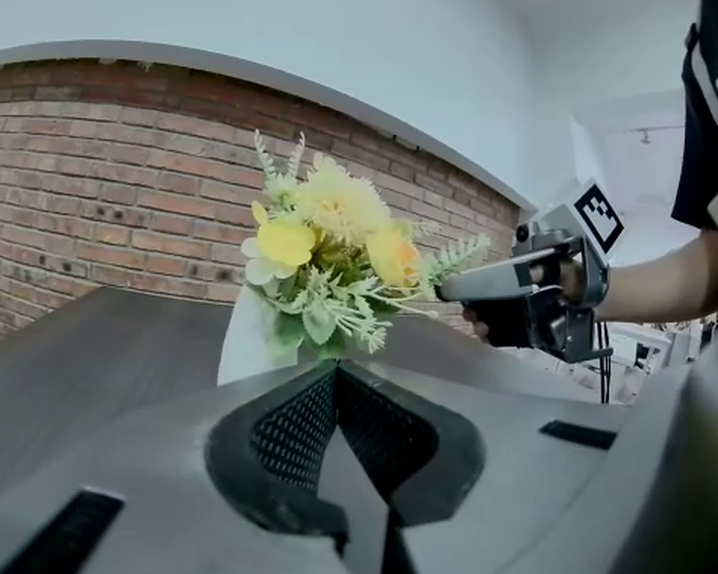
<question>I need to know which is nearer the camera, pixel (x=338, y=377) or pixel (x=306, y=94). Format: JSON</question>
<answer>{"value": "pixel (x=338, y=377)"}</answer>
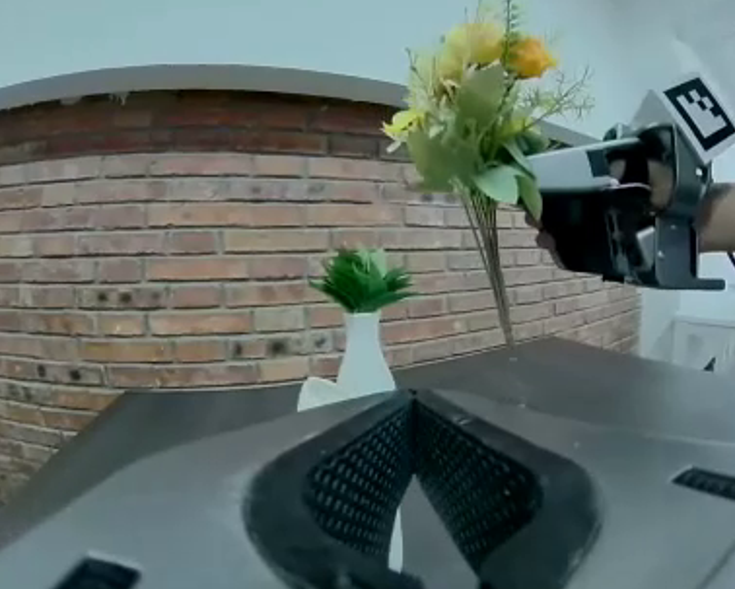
<question>I need to know which is nearer the camera, pixel (x=592, y=177) or pixel (x=296, y=181). Format: JSON</question>
<answer>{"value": "pixel (x=592, y=177)"}</answer>
